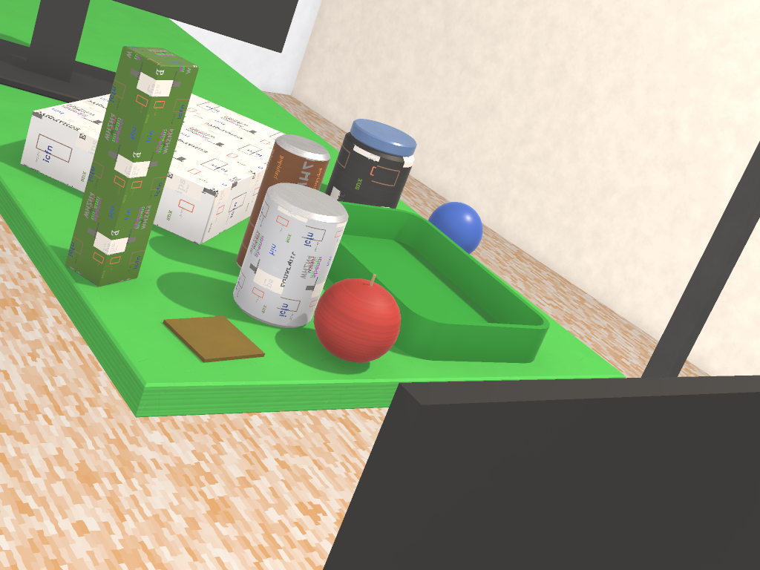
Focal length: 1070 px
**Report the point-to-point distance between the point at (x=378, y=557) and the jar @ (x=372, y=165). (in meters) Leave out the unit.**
0.74

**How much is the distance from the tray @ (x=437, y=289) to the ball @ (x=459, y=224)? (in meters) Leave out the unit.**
0.11

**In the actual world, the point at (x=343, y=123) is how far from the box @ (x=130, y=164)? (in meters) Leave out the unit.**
4.33

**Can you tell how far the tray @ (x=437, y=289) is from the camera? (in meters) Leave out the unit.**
1.15

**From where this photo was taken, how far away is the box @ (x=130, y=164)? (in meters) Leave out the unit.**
0.85

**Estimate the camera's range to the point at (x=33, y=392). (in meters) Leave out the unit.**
2.22

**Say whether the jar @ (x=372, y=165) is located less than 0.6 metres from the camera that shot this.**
no

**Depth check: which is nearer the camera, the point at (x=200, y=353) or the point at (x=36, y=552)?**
point at (x=200, y=353)

